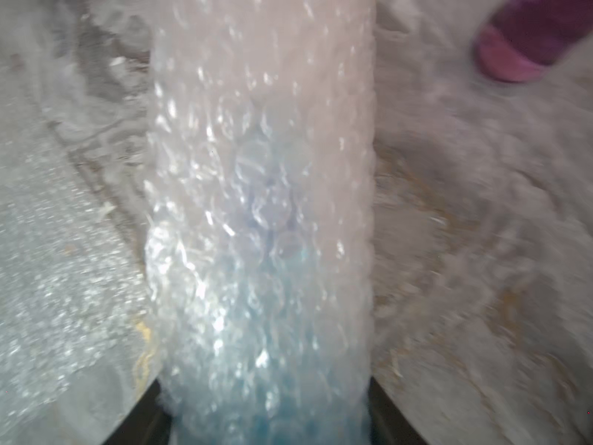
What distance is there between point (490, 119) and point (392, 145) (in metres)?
0.07

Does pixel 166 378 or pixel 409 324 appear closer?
pixel 166 378

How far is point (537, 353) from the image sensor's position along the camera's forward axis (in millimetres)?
185

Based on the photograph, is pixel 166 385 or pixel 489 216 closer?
pixel 166 385

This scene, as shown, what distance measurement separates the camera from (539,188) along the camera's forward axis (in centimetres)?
20.0

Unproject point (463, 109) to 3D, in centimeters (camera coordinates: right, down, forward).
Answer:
(12.6, -8.1, 20.7)

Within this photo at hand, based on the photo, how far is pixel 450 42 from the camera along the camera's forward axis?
0.703 ft

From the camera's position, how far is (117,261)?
18.9 centimetres

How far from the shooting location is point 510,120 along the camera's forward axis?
0.21 m

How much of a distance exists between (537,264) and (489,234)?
0.03 metres

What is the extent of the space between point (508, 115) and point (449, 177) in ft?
0.20

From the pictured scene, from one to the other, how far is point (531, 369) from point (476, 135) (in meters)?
0.15

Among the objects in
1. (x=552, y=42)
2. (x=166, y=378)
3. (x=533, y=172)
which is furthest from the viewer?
(x=533, y=172)

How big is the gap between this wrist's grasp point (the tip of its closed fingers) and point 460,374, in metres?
0.15

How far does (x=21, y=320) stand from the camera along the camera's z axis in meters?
0.18

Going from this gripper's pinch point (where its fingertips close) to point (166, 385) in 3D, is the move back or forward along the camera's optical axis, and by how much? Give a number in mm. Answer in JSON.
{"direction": "back", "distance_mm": 28}

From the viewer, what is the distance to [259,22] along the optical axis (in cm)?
5.9

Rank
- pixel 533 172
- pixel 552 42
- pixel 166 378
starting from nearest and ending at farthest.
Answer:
pixel 166 378 < pixel 552 42 < pixel 533 172

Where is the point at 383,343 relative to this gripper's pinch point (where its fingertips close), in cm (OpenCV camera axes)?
(7.1, 3.0, 9.0)

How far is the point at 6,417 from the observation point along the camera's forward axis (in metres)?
0.17

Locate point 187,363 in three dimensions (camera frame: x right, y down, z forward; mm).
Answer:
(-28, 33, 60)

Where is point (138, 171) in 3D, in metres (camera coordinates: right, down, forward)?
(-0.137, -0.041, 0.199)

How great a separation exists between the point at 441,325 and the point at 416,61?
0.616 feet

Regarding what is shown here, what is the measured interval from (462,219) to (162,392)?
0.683 ft

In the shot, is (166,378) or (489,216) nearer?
(166,378)

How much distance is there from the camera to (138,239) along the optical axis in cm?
19.2

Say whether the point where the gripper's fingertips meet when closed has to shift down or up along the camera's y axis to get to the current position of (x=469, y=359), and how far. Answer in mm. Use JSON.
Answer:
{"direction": "down", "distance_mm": 36}
